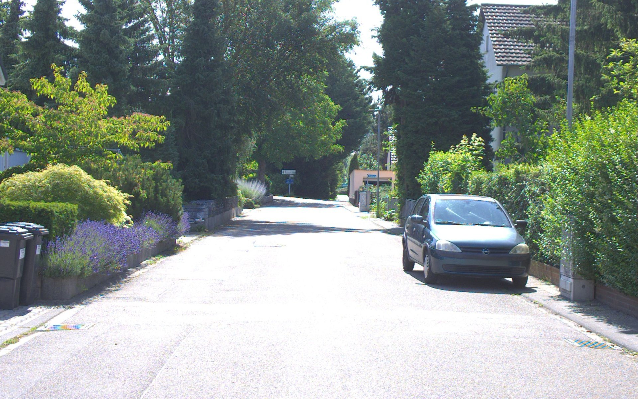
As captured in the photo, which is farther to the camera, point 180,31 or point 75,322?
point 180,31

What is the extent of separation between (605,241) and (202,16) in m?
27.6

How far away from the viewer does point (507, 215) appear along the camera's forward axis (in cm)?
1944

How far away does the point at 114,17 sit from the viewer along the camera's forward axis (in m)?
35.6

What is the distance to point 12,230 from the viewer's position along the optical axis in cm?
1300

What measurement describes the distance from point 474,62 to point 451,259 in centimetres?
2653

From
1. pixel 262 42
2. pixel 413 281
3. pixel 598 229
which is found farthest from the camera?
pixel 262 42

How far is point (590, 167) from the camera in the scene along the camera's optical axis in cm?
1538

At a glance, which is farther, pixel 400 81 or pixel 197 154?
pixel 400 81

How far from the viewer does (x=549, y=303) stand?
15459mm

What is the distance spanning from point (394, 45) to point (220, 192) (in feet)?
30.5

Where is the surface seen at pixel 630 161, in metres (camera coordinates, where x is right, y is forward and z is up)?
(3.77, 13.70, 0.40)

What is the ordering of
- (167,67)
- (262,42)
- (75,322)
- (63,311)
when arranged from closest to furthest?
(75,322)
(63,311)
(167,67)
(262,42)

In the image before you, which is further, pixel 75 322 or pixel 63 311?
pixel 63 311

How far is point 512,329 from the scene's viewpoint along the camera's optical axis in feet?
40.7

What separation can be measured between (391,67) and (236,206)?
825 cm

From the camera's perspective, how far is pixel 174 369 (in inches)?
363

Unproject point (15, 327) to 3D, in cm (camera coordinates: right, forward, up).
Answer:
(-311, 1178, -135)

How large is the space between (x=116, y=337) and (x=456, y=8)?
116ft

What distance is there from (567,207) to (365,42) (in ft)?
93.8

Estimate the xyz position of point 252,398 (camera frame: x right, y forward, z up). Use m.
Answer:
(-0.46, 8.02, -1.42)

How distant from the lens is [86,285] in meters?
14.6

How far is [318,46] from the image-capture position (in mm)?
45279
